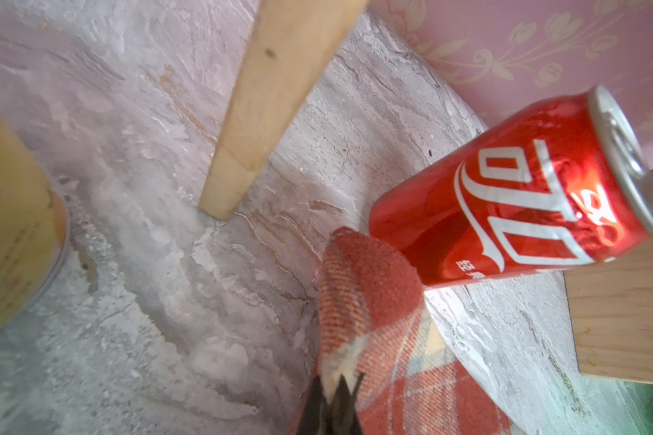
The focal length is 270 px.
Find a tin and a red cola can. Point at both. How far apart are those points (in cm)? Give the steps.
Tin: at (16, 206), depth ≈ 6.7 cm
Red cola can: at (544, 196), depth ≈ 9.3 cm
Offset in the image plane ≈ 15.2 cm
Depth offset = 9.3 - 6.7 = 2.6 cm
Straight-line distance = √(offset in the image plane² + depth offset²) = √(15.2² + 2.6²) = 15.4 cm
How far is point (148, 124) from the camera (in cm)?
12.6
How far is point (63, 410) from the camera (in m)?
0.089
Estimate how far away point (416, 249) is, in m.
0.141
